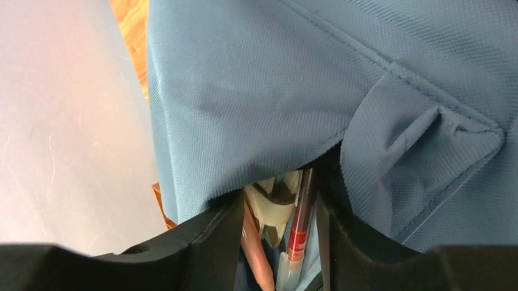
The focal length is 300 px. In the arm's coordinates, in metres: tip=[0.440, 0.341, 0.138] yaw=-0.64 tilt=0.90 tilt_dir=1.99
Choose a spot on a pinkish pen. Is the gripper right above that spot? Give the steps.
Pinkish pen: pixel (256, 260)
Where the gripper would land: (289, 191)
Gap right in the image ~ -0.008 m
Gap up in the image ~ -0.043 m
Image right, in the arm's axes = (cos(yaw), sin(yaw)) = (cos(-0.64), sin(-0.64)) = (0.802, -0.597)
Image up, in the arm's axes = (-sin(yaw), cos(yaw)) = (0.597, 0.802)
Move = gap right * image right + gap up * image up = -0.008 * (0.802, -0.597) + (-0.043) * (0.597, 0.802) = (-0.032, -0.030) m
Goal = tip + move = (0.440, 0.341) + (-0.032, -0.030) = (0.408, 0.311) m
Length of the move = sqrt((-0.032)**2 + (-0.030)**2) = 0.044 m
Lined up (within 0.02 m)? 0.044 >= 0.02, so no
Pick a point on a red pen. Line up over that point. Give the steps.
Red pen: pixel (299, 221)
Where the gripper would land: (289, 191)
Gap right in the image ~ 0.009 m
Gap up in the image ~ -0.015 m
Image right, in the arm's axes = (cos(yaw), sin(yaw)) = (cos(-0.64), sin(-0.64)) = (0.802, -0.597)
Image up, in the arm's axes = (-sin(yaw), cos(yaw)) = (0.597, 0.802)
Move = gap right * image right + gap up * image up = 0.009 * (0.802, -0.597) + (-0.015) * (0.597, 0.802) = (-0.002, -0.017) m
Goal = tip + move = (0.440, 0.341) + (-0.002, -0.017) = (0.438, 0.324) m
Length of the move = sqrt((-0.002)**2 + (-0.017)**2) = 0.017 m
Lined up to begin with (within 0.02 m)? 0.017 < 0.02, so yes
